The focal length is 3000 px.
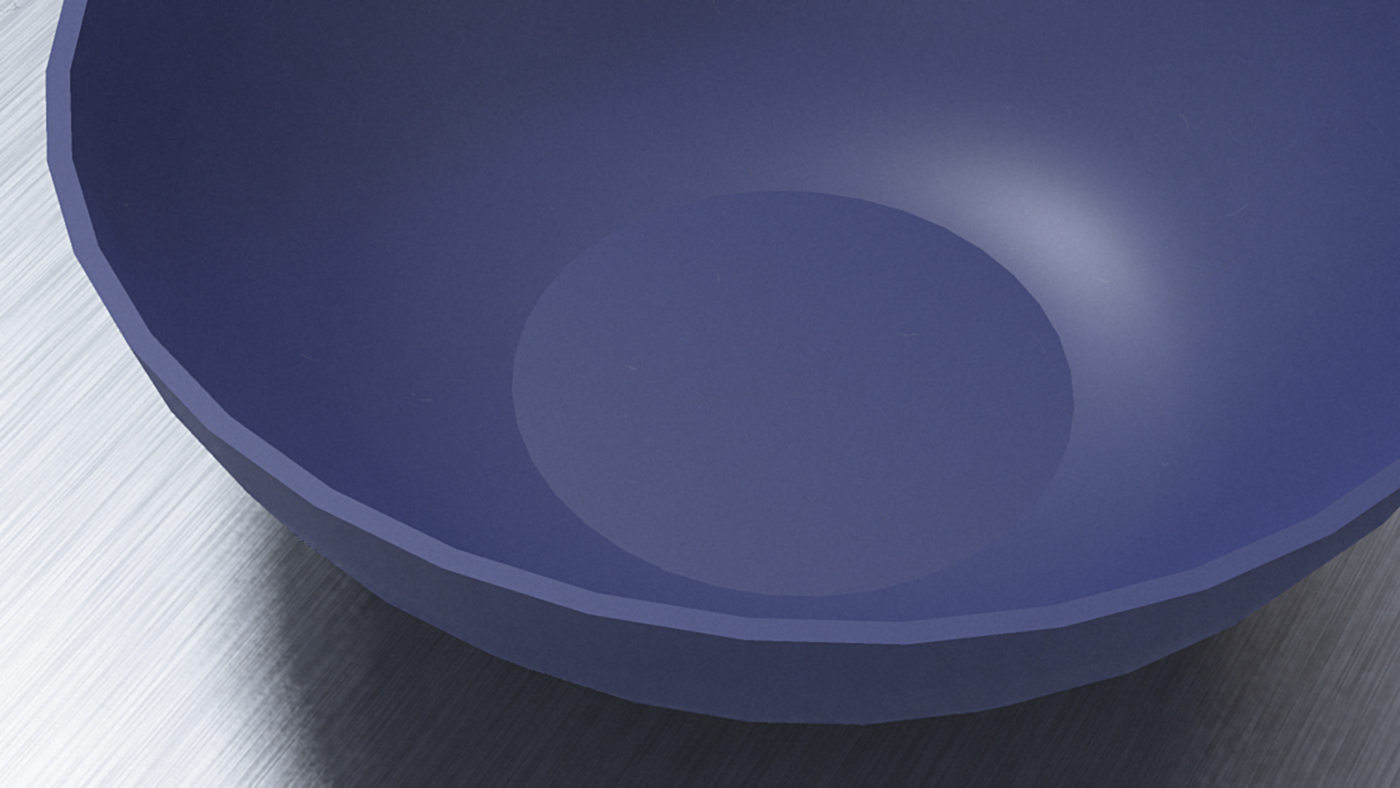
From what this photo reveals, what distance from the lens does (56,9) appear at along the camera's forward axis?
0.481m

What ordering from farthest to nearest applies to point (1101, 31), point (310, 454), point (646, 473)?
point (1101, 31), point (646, 473), point (310, 454)

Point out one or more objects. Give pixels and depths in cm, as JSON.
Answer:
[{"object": "bowl", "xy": [767, 318], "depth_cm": 43.0}]

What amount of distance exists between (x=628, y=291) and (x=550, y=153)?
1.08 inches

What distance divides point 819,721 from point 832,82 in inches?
5.49

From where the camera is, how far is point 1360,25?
1.374 ft

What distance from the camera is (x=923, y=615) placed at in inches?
15.39

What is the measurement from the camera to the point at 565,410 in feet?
1.368

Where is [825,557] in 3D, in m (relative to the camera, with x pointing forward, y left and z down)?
(0.399, -0.017, 0.022)

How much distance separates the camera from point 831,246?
441 millimetres

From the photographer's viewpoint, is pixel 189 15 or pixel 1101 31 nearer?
pixel 189 15

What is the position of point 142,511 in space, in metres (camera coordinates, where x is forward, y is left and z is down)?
(0.407, 0.076, 0.016)

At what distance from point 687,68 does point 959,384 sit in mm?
70

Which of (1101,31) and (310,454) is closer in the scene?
(310,454)

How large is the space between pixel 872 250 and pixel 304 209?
84mm

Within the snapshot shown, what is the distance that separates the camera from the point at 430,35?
440 mm

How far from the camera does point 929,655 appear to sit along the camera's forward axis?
1.038ft

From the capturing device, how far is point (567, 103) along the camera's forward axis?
0.450m
